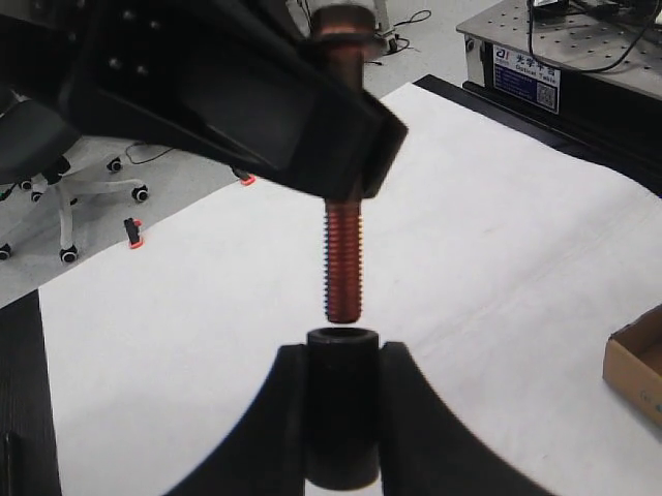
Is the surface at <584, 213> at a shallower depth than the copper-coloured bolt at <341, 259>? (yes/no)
No.

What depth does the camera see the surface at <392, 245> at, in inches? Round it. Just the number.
21

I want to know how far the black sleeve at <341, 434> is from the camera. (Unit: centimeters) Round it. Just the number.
10

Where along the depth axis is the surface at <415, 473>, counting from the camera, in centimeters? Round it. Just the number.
7

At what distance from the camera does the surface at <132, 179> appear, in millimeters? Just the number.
2182

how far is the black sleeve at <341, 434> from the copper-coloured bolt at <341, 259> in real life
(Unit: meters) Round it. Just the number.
0.04

